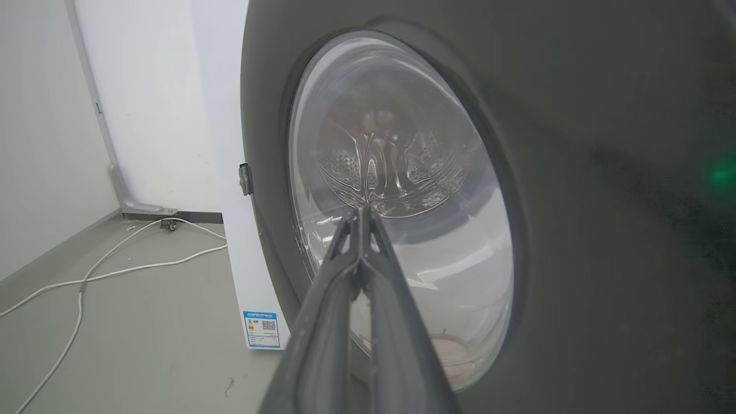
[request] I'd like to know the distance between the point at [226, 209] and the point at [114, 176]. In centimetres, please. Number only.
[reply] 90.8
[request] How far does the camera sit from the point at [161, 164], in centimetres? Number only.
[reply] 105.4
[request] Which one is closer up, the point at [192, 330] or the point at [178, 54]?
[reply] point at [192, 330]
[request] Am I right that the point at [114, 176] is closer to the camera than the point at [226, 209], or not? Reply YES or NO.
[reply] NO
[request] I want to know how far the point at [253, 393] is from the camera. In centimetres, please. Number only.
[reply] 57.7
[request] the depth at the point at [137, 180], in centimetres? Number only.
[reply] 108.1
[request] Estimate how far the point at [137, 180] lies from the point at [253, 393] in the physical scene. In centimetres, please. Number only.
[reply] 94.9
